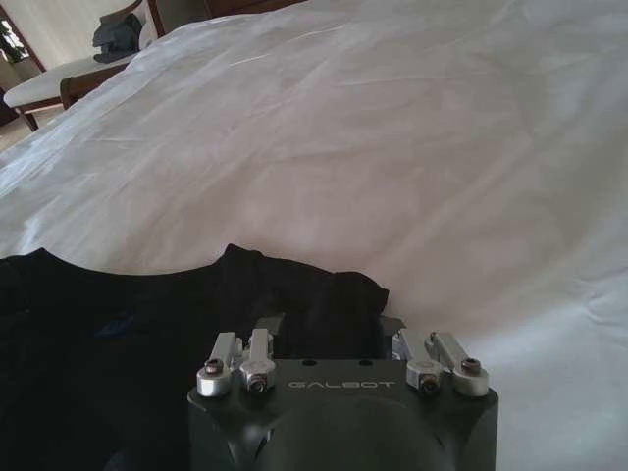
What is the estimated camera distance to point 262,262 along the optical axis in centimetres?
28.9

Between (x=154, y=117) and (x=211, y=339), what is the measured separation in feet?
1.625

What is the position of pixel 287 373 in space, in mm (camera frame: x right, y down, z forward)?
(-7, 46, 131)

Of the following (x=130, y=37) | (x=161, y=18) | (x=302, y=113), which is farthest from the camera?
(x=130, y=37)

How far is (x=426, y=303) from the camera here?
0.761 ft

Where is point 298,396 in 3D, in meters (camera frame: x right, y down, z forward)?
(-0.003, 0.049, 0.117)

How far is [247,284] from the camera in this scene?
0.282 meters

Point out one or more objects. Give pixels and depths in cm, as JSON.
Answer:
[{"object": "T-shirt", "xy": [147, 333], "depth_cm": 27.2}]

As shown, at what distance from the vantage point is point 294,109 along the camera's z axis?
1.574ft

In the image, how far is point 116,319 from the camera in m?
0.293

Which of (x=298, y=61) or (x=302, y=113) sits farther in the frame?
(x=298, y=61)

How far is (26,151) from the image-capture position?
0.706 metres

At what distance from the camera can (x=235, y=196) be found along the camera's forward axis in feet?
1.209

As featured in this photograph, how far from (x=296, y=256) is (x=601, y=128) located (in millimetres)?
269

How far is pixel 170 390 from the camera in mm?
233

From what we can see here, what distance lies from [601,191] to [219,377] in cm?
27.5

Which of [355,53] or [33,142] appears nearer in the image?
[355,53]

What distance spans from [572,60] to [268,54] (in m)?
0.508
